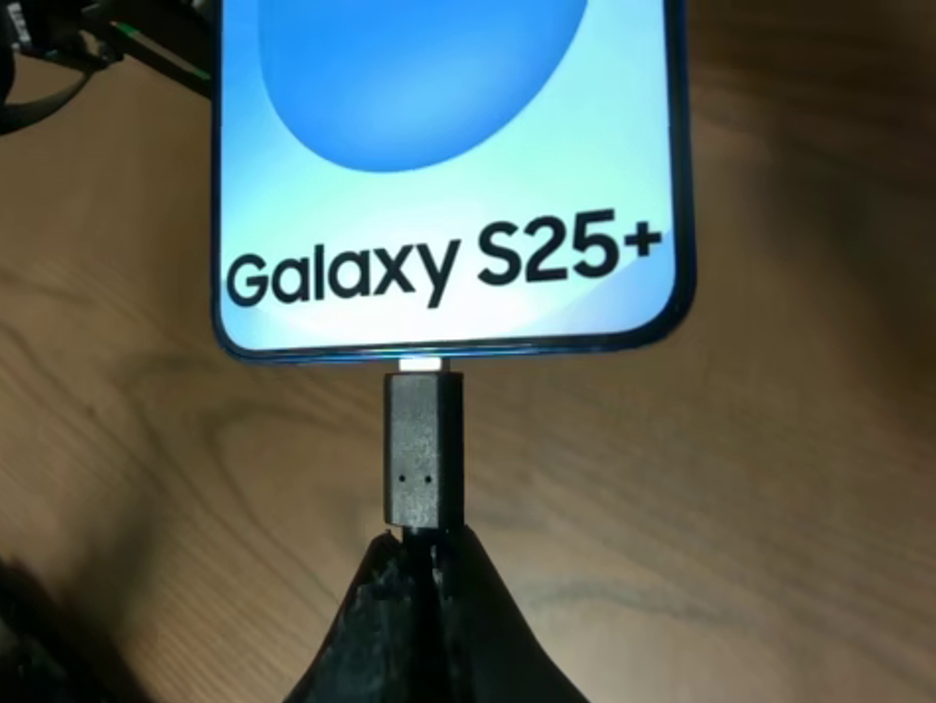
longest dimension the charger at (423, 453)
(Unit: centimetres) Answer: About 2.2 cm, I think.
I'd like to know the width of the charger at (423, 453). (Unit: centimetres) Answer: About 1.1 cm.
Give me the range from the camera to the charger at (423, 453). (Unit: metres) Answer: That's 0.088 m.
